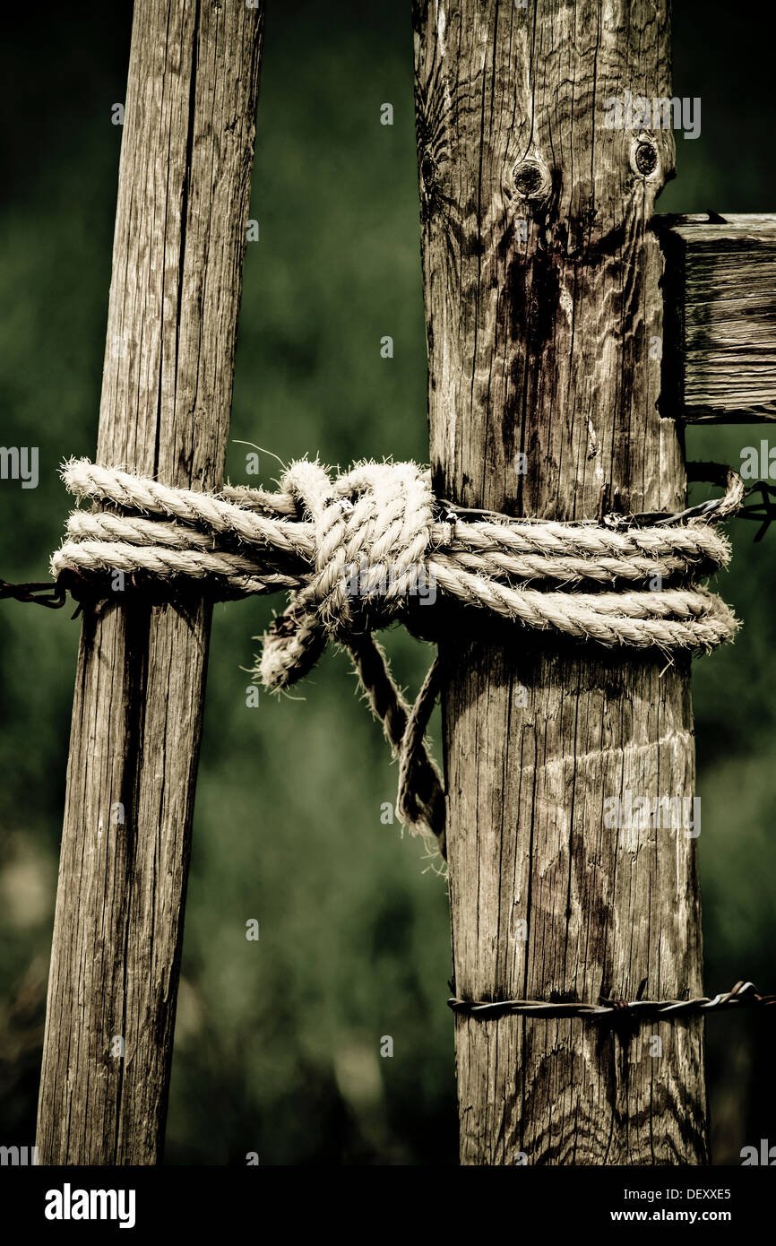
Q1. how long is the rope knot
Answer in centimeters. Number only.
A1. 12.0

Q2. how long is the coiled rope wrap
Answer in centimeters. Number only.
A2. 31.9

